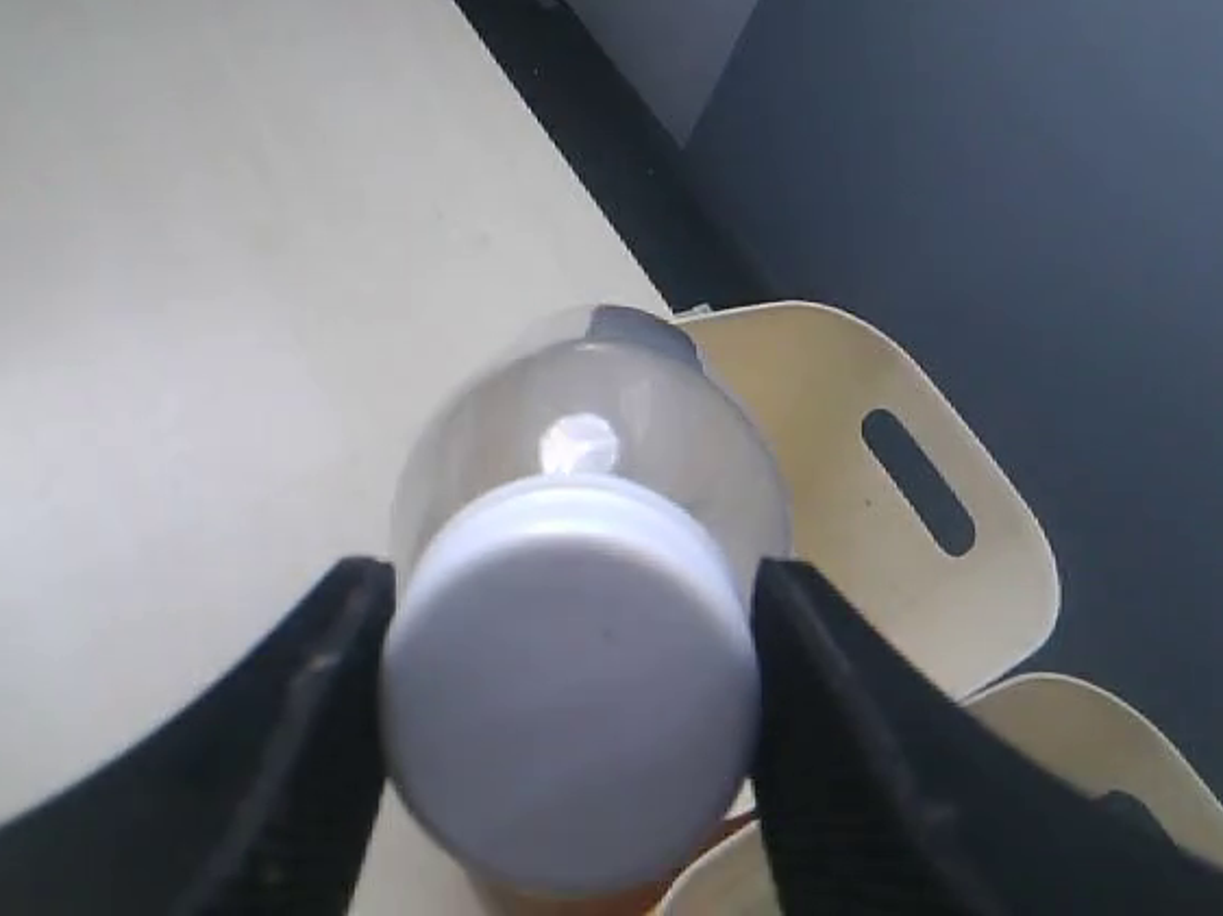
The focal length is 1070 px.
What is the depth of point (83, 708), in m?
0.423
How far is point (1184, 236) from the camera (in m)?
0.725
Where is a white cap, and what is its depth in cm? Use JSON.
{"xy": [549, 708], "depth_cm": 8.4}
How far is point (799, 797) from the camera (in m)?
0.098
